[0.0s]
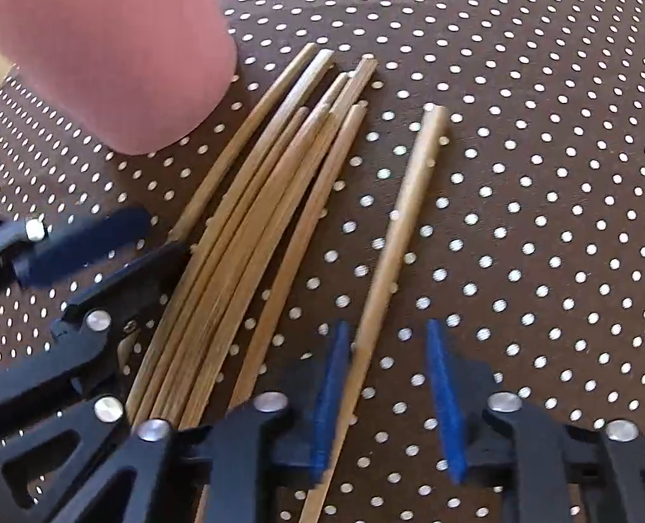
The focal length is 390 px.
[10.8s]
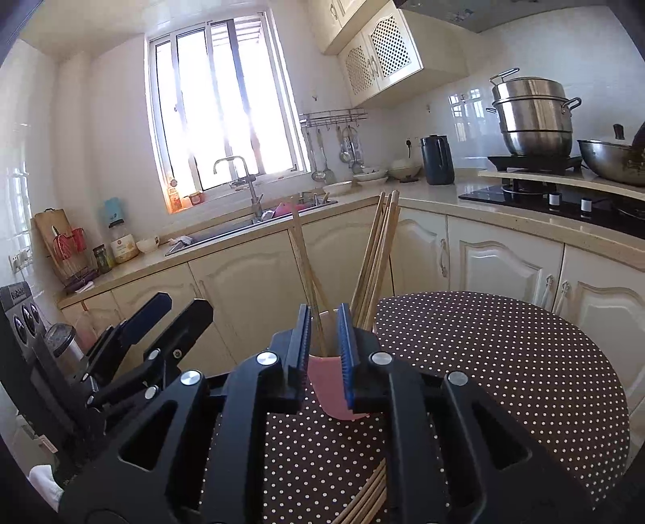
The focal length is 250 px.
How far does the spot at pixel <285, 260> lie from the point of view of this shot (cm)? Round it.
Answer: 99 centimeters, roughly.
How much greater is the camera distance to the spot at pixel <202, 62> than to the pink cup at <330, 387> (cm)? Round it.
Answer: It's 97 centimeters farther away.
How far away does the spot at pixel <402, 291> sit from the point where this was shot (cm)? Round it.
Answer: The depth is 113 centimeters.
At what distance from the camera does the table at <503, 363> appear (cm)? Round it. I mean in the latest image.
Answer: Around 23 centimeters.
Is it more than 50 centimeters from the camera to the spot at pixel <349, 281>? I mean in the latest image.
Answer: yes
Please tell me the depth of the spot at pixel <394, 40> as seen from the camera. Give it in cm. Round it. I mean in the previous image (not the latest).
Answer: Depth: 14 centimeters.
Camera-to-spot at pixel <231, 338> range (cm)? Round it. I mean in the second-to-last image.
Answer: About 13 centimeters.
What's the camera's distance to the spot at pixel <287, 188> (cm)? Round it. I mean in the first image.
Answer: It's 14 centimeters away.
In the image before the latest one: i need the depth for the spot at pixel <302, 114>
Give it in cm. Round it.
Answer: 14 centimeters.
